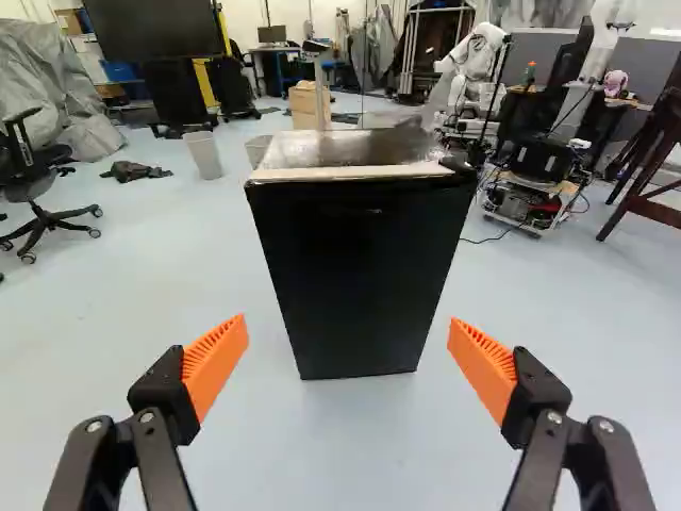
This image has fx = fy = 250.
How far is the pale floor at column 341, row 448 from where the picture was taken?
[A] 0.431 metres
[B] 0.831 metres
[B]

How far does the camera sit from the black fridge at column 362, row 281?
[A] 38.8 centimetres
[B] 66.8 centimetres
[B]

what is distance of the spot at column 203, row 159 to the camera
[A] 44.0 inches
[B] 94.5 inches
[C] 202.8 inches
[B]

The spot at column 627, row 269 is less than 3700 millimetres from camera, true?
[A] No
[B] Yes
[B]

